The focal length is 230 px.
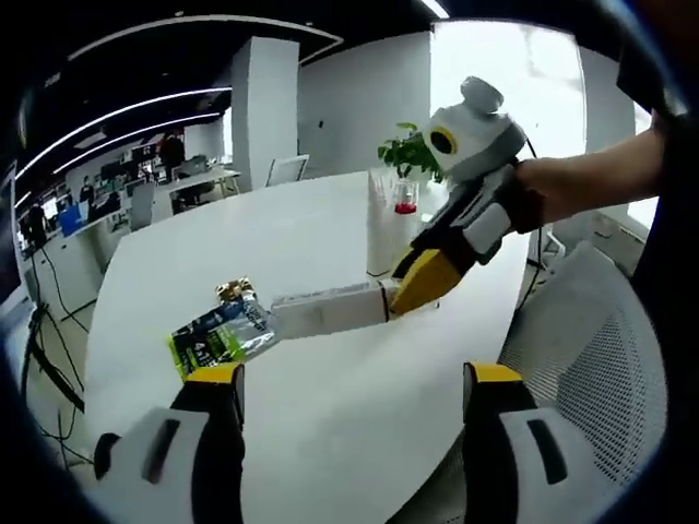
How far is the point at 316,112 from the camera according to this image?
10.298ft

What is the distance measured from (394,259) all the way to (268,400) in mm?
271

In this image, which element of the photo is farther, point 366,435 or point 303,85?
point 303,85

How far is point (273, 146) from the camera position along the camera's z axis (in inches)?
103.81

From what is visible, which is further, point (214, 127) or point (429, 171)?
point (214, 127)

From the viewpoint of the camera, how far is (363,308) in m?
0.150

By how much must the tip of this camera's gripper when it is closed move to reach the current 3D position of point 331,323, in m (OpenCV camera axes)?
(-0.013, -0.009, 0.025)

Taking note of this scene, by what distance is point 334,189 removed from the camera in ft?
3.393

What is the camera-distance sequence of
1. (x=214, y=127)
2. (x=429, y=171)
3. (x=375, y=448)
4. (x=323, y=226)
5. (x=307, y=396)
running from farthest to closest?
(x=214, y=127) > (x=429, y=171) > (x=323, y=226) > (x=307, y=396) > (x=375, y=448)

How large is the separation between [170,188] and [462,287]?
2.693m

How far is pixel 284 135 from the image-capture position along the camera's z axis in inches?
105.48

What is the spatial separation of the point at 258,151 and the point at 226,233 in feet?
8.073

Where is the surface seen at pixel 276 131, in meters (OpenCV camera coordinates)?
(-1.019, -1.702, 2.565)

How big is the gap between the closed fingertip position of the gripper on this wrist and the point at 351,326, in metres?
0.027

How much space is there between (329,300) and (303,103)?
4.198m

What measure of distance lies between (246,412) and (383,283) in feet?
0.643

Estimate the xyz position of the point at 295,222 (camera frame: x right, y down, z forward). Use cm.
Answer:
(-17.3, -11.4, 65.4)

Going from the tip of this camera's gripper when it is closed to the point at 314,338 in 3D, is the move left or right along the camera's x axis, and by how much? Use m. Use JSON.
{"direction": "left", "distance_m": 0.049}

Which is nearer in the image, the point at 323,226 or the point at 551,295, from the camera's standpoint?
the point at 551,295

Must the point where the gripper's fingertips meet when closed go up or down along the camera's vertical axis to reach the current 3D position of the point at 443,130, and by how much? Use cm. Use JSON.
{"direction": "up", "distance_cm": 15.5}

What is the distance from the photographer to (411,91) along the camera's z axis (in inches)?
85.08

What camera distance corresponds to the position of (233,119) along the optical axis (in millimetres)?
2426

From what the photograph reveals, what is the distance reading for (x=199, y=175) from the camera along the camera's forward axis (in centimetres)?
250.5

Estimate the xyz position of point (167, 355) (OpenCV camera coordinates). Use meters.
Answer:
(-0.262, 0.132, 0.224)

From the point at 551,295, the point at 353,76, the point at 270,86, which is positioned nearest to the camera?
the point at 551,295

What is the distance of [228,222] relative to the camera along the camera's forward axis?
2.206 feet

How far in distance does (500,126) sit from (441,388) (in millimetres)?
258
